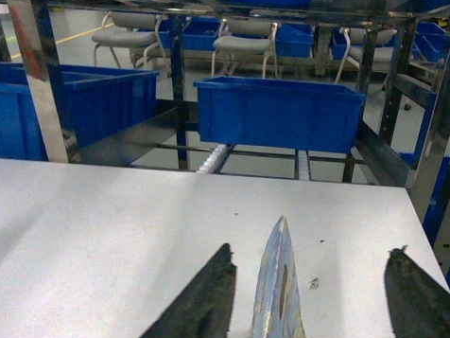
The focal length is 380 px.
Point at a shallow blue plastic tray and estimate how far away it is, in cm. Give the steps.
Location: (227, 101)
Edge pixels: (198, 108), (358, 119)
Span in the image = sqrt((358 - 198)**2 + (119 - 108)**2) = 160 px
True span ~ 44.4 cm
Distance from the camera = focal length * true span / span in the image = 380 * 44.4 / 160 = 105.5 cm
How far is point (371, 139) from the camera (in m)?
1.108
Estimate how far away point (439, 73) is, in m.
0.576
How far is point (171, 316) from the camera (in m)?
0.073
